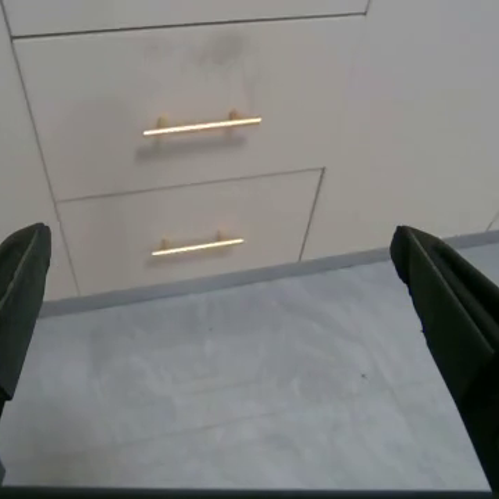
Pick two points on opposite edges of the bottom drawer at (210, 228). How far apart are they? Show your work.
Physical size ~ 42.4 cm
Edges: (71, 249), (309, 214)
Apparent size = sqrt((309 - 71)**2 + (249 - 214)**2) = 241 px
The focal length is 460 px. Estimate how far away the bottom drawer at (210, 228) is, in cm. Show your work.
Distance = focal length * physical size / apparent size = 460 * 42.4 / 241 = 80.9 cm
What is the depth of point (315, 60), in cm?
60.3
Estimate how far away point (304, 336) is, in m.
0.845
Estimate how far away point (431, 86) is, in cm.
68.5
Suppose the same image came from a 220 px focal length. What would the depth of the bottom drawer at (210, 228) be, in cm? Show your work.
Distance = focal length * physical size / apparent size = 220 * 42.4 / 241 = 38.7 cm
